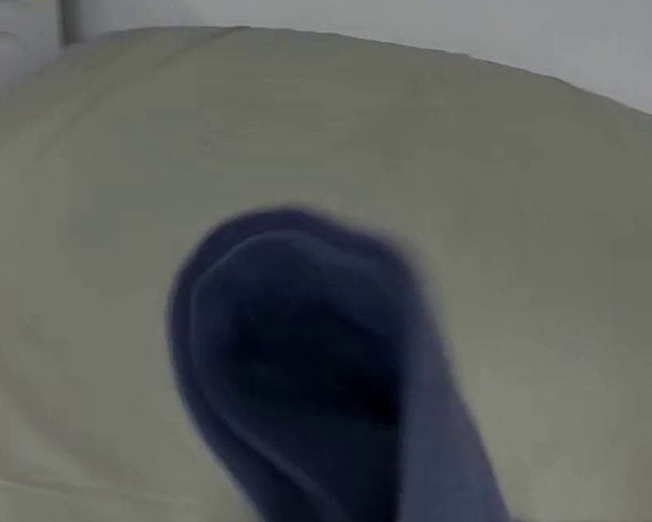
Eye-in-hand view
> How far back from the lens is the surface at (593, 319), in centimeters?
30.3
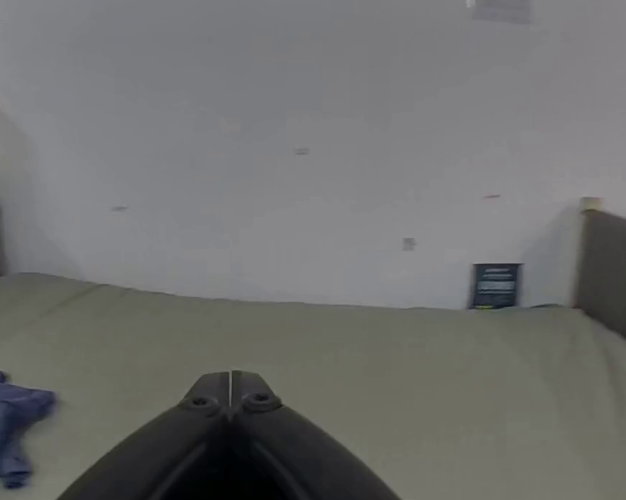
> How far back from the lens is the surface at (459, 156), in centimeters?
121.2
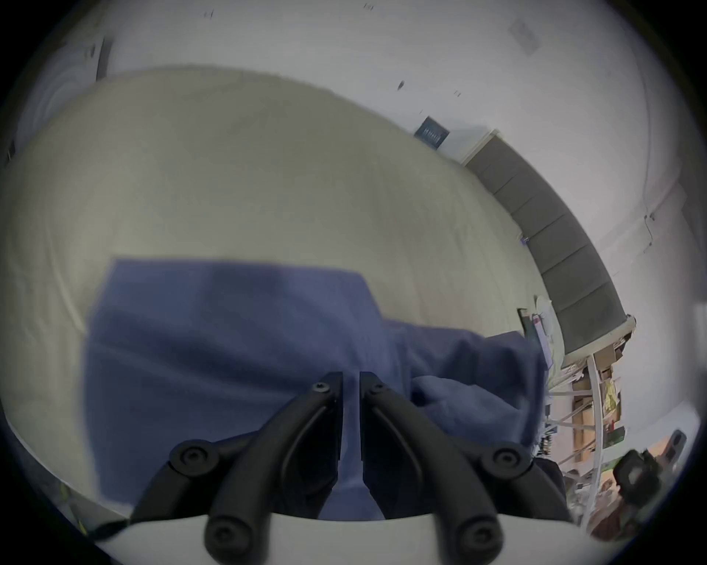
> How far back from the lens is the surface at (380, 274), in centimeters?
20.8
